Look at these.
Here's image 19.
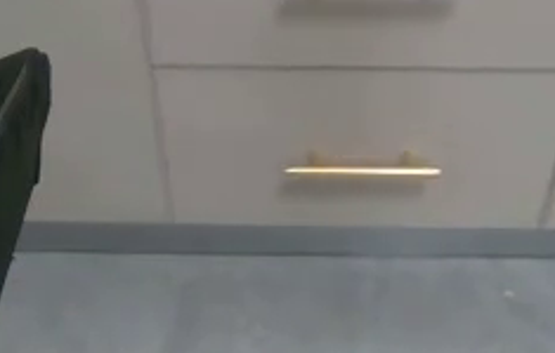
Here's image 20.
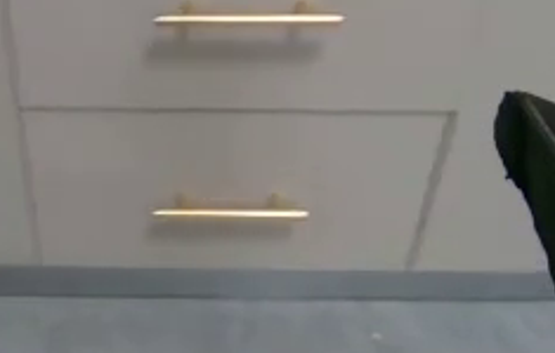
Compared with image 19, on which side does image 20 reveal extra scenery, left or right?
right
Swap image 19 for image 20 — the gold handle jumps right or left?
left
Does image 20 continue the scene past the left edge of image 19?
no
